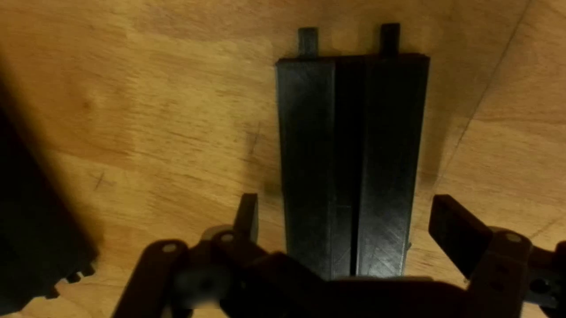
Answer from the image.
> I'm trying to figure out if the point at (76,271) or the point at (346,29) is closer to the camera. Which? Format: JSON
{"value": "point at (346,29)"}
> I'm trying to figure out if the point at (80,23) or the point at (30,190) is closer to the camera. Which? Format: JSON
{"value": "point at (80,23)"}
> How far are the black bar at (347,163) and the point at (76,271) from each other? (in cm) Format: JSON
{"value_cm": 18.0}
> What's the distance from my viewpoint to the black bar at (347,163)? (in cm) Format: JSON
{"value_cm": 15.5}
> From where this photo was taken, how far away is the point at (133,38)? (in cm) Format: JSON
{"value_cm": 15.6}
